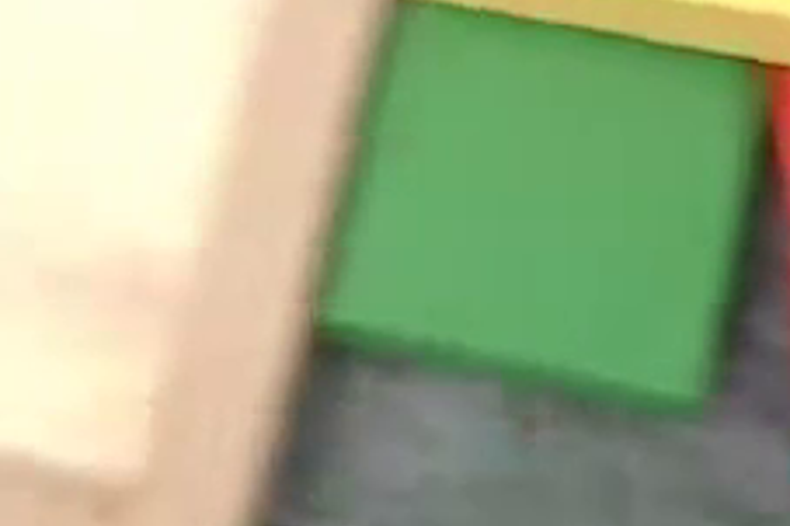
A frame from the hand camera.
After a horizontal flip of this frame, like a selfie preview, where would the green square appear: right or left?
Left
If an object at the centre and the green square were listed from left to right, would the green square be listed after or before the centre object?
After
